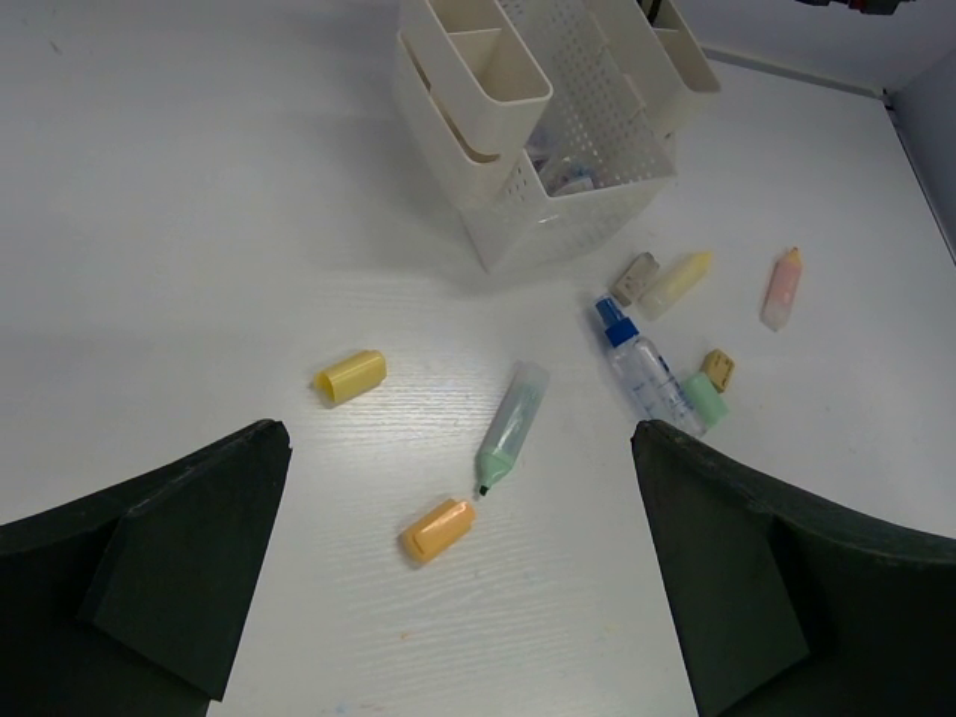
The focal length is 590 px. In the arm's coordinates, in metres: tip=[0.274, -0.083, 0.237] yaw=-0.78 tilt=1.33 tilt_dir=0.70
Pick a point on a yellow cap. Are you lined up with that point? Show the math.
Yellow cap: at (353, 377)
Going straight down, the gripper lands at: (339, 543)
Gap right in the picture ≈ -0.003 m
Gap up in the picture ≈ 0.097 m
Picture right, in the arm's axes = (cos(yaw), sin(yaw)) = (cos(-0.78), sin(-0.78)) = (0.711, -0.703)
Picture up, in the arm's axes = (-sin(yaw), cos(yaw)) = (0.703, 0.711)
Move = gap right · picture right + gap up · picture up = -0.003 · (0.711, -0.703) + 0.097 · (0.703, 0.711) = (0.066, 0.071) m
Goal = tip + move = (0.274, -0.083) + (0.066, 0.071) = (0.340, -0.012) m
Length of the move = √(0.066² + 0.071²) = 0.097 m
Lined up (within 0.02 m)? 0.097 ≥ 0.02, so no
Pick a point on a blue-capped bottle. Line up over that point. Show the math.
Blue-capped bottle: at (649, 381)
Going straight down, the gripper lands at: (339, 543)
Gap right in the picture ≈ 0.217 m
Gap up in the picture ≈ 0.125 m
Picture right, in the arm's axes = (cos(yaw), sin(yaw)) = (cos(-0.78), sin(-0.78)) = (0.711, -0.703)
Picture up, in the arm's axes = (-sin(yaw), cos(yaw)) = (0.703, 0.711)
Move = gap right · picture right + gap up · picture up = 0.217 · (0.711, -0.703) + 0.125 · (0.703, 0.711) = (0.242, -0.064) m
Goal = tip + move = (0.274, -0.083) + (0.242, -0.064) = (0.516, -0.147) m
Length of the move = √(0.242² + (-0.064)²) = 0.250 m
Lined up to begin with (within 0.02 m)? 0.250 ≥ 0.02, so no
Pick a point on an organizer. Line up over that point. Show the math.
Organizer: at (629, 81)
Going straight down, the gripper lands at: (339, 543)
Gap right in the picture ≈ 0.161 m
Gap up in the picture ≈ 0.314 m
Picture right, in the arm's axes = (cos(yaw), sin(yaw)) = (cos(-0.78), sin(-0.78)) = (0.711, -0.703)
Picture up, in the arm's axes = (-sin(yaw), cos(yaw)) = (0.703, 0.711)
Move = gap right · picture right + gap up · picture up = 0.161 · (0.711, -0.703) + 0.314 · (0.703, 0.711) = (0.335, 0.110) m
Goal = tip + move = (0.274, -0.083) + (0.335, 0.110) = (0.609, 0.027) m
Length of the move = √(0.335² + 0.110²) = 0.353 m
Lined up to begin with (within 0.02 m)? 0.353 ≥ 0.02, so no
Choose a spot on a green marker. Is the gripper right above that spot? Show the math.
Green marker: at (513, 421)
Going straight down, the gripper lands at: (339, 543)
Gap right in the picture ≈ 0.108 m
Gap up in the picture ≈ 0.083 m
Picture right, in the arm's axes = (cos(yaw), sin(yaw)) = (cos(-0.78), sin(-0.78)) = (0.711, -0.703)
Picture up, in the arm's axes = (-sin(yaw), cos(yaw)) = (0.703, 0.711)
Move = gap right · picture right + gap up · picture up = 0.108 · (0.711, -0.703) + 0.083 · (0.703, 0.711) = (0.135, -0.017) m
Goal = tip + move = (0.274, -0.083) + (0.135, -0.017) = (0.409, -0.100) m
Length of the move = √(0.135² + (-0.017)²) = 0.136 m
Lined up (within 0.02 m)? 0.136 ≥ 0.02, so no
